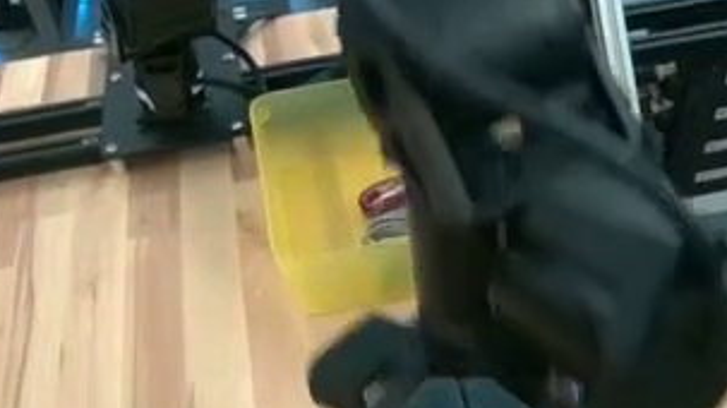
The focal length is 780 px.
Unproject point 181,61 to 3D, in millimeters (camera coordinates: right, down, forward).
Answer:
(-149, -116, 660)

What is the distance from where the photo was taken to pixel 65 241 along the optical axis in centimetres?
62.9

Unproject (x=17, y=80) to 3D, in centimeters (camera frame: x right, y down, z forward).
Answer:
(-34.4, -12.1, 80.2)

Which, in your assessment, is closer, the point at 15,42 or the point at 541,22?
the point at 541,22

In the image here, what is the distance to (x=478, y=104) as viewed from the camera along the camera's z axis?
0.243m

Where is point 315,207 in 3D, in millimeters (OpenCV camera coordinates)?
(-38, 4, 626)

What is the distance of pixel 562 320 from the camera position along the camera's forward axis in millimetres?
217

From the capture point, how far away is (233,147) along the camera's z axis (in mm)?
696

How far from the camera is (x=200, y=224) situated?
2.062ft

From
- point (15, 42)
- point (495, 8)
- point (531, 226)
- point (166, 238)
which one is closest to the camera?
point (531, 226)

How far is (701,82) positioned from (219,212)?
0.470 meters

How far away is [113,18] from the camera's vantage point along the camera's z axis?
631 millimetres

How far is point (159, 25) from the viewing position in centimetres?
61.4

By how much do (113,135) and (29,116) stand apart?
0.337ft

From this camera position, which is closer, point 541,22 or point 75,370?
point 541,22

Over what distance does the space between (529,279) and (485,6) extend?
89 millimetres

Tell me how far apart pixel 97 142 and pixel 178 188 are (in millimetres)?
90

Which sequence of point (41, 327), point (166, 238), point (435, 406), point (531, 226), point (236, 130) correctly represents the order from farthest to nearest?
point (236, 130), point (166, 238), point (41, 327), point (531, 226), point (435, 406)

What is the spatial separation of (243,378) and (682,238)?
1.176 ft

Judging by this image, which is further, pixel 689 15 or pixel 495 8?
pixel 689 15

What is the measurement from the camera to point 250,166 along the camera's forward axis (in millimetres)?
675

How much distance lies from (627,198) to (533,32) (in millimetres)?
64

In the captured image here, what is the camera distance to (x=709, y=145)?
2.616 feet
